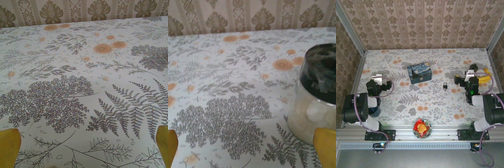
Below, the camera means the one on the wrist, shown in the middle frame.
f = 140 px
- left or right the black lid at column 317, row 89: right
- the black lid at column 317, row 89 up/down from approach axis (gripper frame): up by 18 millimeters
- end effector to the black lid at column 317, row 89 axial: 33 millimeters
